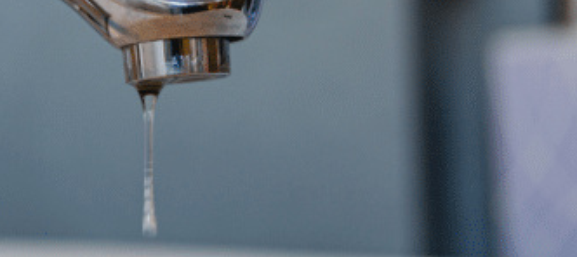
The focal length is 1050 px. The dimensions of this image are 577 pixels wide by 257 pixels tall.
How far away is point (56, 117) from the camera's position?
24.0 inches

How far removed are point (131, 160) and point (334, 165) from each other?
0.12 m

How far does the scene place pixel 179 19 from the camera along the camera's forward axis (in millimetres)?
237

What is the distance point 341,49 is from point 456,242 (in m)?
0.19

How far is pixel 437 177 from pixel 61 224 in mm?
225

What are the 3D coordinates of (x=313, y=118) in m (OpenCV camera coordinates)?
(0.01, -0.01, 0.59)

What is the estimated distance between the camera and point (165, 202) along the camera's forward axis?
0.60m

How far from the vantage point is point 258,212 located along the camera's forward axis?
596 millimetres

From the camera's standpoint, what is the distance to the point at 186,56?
242 millimetres

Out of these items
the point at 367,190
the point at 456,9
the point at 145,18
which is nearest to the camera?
the point at 145,18

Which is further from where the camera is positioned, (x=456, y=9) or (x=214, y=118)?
(x=456, y=9)

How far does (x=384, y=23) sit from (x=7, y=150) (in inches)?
9.1

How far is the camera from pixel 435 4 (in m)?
0.67

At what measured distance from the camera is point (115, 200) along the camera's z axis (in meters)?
0.60

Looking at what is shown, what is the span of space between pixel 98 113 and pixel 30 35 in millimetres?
63

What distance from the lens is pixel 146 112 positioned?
268 millimetres

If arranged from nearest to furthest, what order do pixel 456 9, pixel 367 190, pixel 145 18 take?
1. pixel 145 18
2. pixel 367 190
3. pixel 456 9

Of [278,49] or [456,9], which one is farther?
[456,9]

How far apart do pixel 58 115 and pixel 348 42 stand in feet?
0.57

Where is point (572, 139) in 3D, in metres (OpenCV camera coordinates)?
(0.15, 0.01, 0.60)

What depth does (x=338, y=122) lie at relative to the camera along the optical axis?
0.59 meters

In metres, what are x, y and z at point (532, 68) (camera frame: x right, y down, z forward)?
(0.13, -0.03, 0.61)
